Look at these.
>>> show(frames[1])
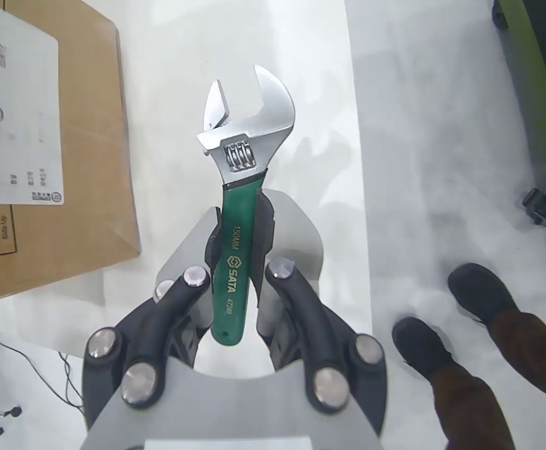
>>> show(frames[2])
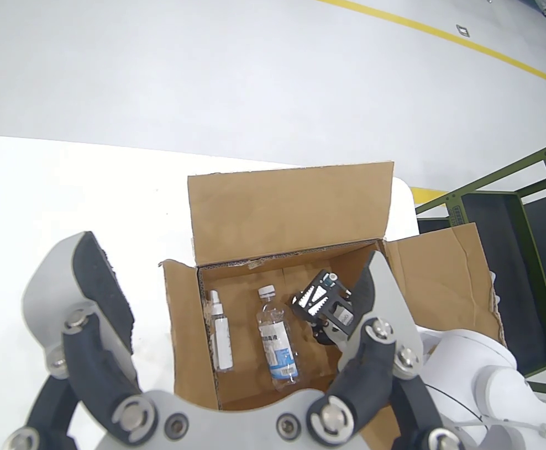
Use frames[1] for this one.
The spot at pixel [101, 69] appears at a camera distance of 7.9 in.
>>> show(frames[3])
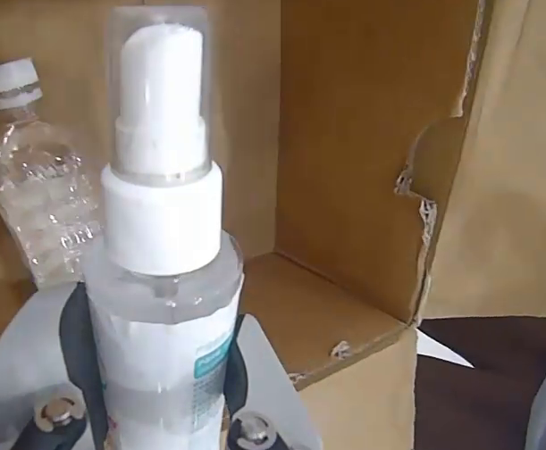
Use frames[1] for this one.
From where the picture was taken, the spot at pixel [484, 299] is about 25.6 in away.
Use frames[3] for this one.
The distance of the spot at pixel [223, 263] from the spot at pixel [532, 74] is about 9.5 in.
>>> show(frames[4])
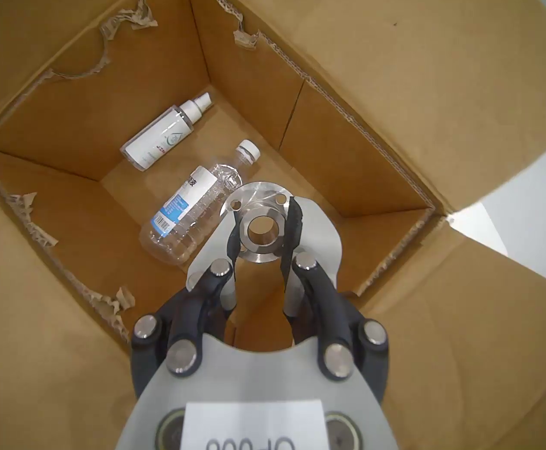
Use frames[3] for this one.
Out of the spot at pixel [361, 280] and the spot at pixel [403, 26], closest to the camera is the spot at pixel [403, 26].
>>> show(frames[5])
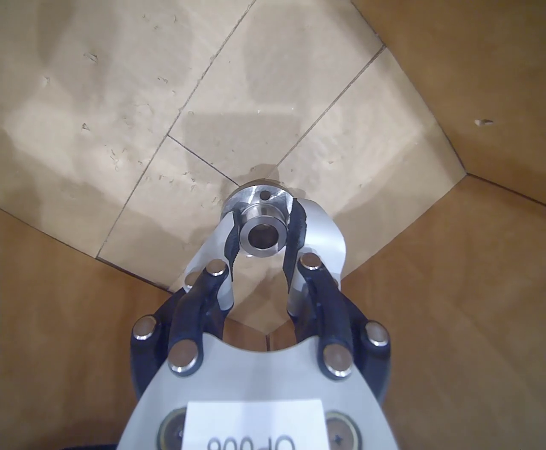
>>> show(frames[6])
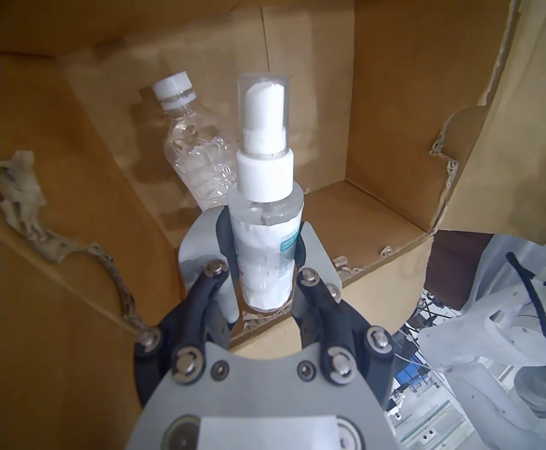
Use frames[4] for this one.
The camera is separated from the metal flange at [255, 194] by 4.9 in.
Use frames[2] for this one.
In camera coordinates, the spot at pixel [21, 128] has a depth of 39.4 in.
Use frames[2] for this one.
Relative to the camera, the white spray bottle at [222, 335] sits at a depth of 17.4 in.
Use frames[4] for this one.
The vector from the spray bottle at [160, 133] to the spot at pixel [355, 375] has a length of 12.0 in.
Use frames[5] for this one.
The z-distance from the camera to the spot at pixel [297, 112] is 4.5 in.
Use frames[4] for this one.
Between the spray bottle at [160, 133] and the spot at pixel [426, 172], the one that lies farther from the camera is the spray bottle at [160, 133].
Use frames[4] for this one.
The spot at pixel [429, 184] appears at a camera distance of 5.7 in.
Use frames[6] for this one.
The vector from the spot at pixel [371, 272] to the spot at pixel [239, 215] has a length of 6.6 in.
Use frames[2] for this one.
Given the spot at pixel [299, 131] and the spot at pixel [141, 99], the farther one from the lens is the spot at pixel [299, 131].
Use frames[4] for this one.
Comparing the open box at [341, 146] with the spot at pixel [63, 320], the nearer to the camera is the spot at pixel [63, 320].
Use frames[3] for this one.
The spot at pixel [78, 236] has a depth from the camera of 10.4 in.
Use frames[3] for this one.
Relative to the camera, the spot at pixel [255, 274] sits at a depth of 15.0 in.
